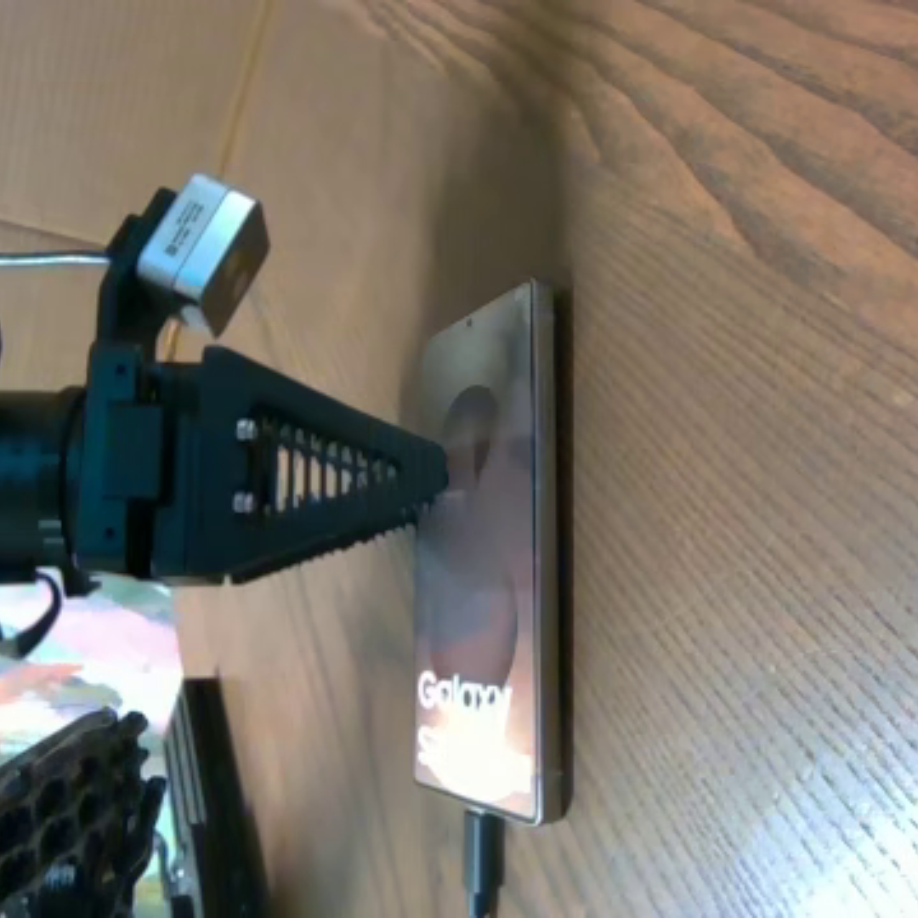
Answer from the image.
How far do the arm's fingertips sit from the phone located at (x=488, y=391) (centimetres)?
about 18.4 cm
